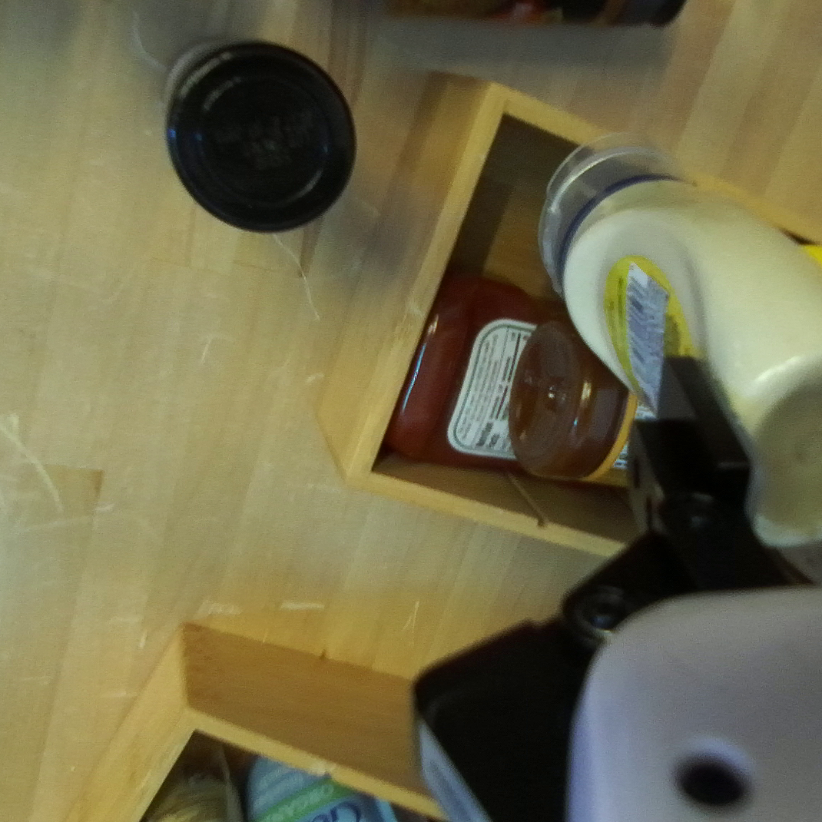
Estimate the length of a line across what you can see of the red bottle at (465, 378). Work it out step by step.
Physical size: about 7.2 cm
Endpoints: (451, 465), (482, 277)
Apparent size = sqrt((482 - 451)^2 + (465 - 277)^2) = 191 px
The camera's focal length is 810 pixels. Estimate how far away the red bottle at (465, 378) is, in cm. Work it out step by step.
Depth = focal length * physical size / apparent size = 810 * 7.2 / 191 = 30.5 cm
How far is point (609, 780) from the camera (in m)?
0.075
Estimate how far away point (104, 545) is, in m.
0.331
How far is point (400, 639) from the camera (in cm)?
40.8
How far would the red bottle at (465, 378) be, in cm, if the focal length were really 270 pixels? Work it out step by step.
Depth = focal length * physical size / apparent size = 270 * 7.2 / 191 = 10.2 cm
